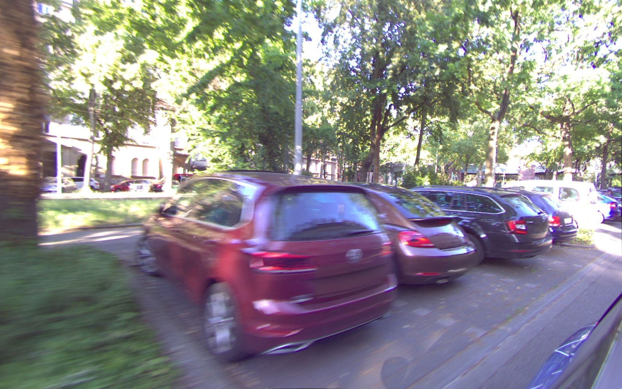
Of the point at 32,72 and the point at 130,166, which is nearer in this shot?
the point at 32,72

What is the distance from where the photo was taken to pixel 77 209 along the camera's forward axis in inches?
372

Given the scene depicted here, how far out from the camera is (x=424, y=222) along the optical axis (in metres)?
4.40

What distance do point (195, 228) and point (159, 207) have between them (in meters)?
1.19

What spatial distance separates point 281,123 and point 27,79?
1093cm

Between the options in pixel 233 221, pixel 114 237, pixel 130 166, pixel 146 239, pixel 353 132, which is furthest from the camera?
pixel 130 166

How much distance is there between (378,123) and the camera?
16.7m

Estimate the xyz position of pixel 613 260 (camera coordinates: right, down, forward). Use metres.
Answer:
(6.79, 1.49, 7.13)

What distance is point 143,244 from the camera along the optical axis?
4.87 m

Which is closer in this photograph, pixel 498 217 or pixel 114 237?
pixel 498 217

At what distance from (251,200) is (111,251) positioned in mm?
4500

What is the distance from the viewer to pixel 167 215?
13.5 feet

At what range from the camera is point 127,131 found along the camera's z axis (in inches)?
1217

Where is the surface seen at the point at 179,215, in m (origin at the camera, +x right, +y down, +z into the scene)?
(-1.52, 0.28, 3.86)

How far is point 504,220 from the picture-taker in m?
5.70

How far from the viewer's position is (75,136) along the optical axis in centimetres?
3356

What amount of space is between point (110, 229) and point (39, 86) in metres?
5.20

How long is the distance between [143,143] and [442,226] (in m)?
41.5

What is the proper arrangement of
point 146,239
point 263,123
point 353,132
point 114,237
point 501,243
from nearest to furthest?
point 146,239 → point 501,243 → point 114,237 → point 263,123 → point 353,132

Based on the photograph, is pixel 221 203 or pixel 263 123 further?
pixel 263 123

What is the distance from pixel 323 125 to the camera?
22613 millimetres

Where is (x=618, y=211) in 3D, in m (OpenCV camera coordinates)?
(13.61, 0.87, 14.03)

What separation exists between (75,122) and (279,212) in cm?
3276
